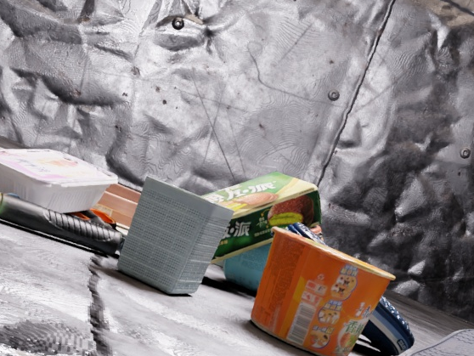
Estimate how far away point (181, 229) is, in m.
0.842
